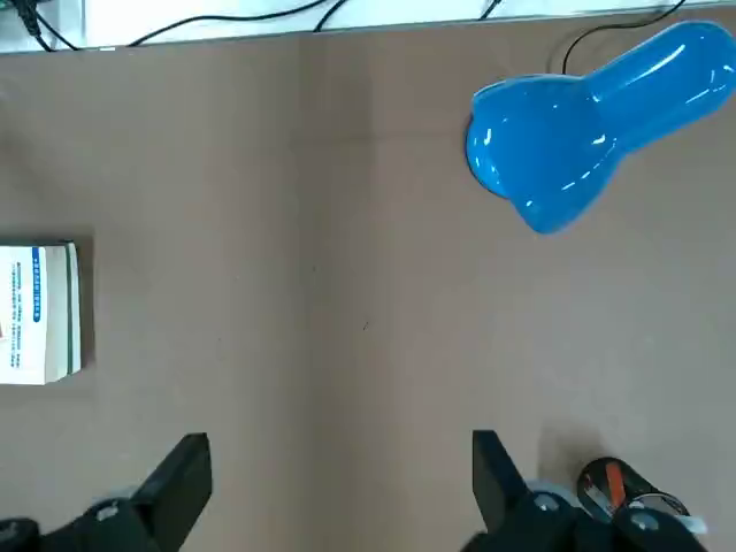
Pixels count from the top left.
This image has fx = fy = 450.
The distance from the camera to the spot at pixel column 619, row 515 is 93 mm.
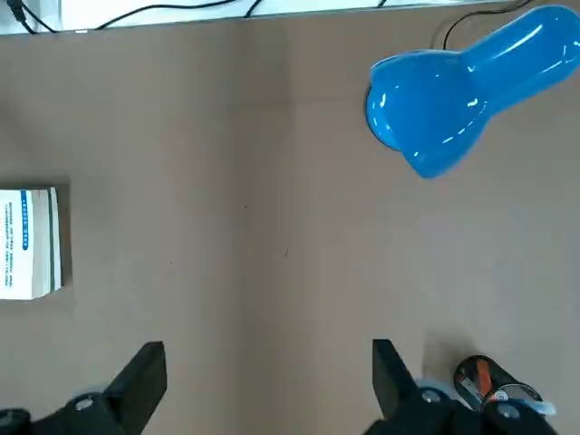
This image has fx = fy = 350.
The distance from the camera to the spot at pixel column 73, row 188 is 577 mm.
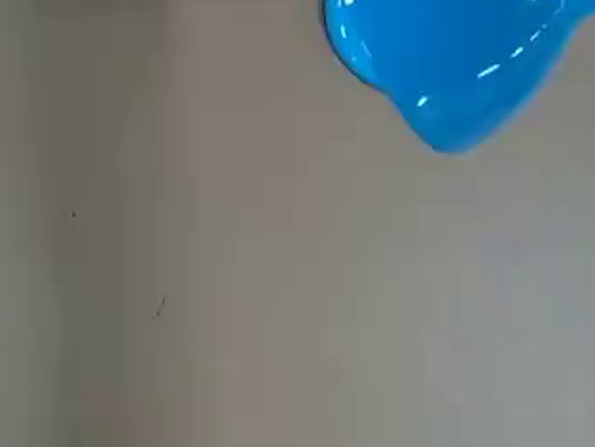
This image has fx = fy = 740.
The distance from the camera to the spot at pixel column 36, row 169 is 548 mm.
